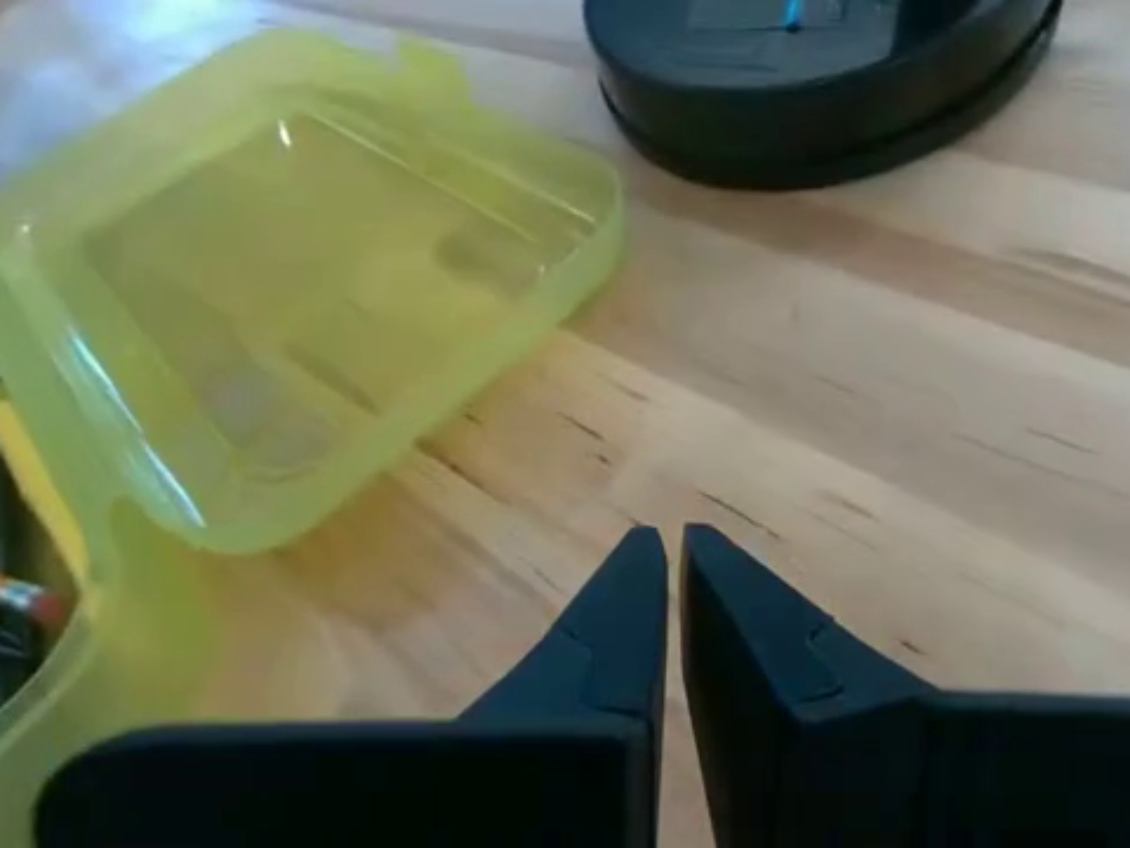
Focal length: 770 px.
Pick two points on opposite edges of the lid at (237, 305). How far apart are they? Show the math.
Real size ≈ 17.2 cm
Edges: (32, 429), (530, 130)
Apparent size = √((530 - 32)² + (429 - 130)²) = 581 px
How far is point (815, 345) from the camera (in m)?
0.177
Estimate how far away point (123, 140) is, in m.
0.301
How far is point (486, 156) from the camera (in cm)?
25.1
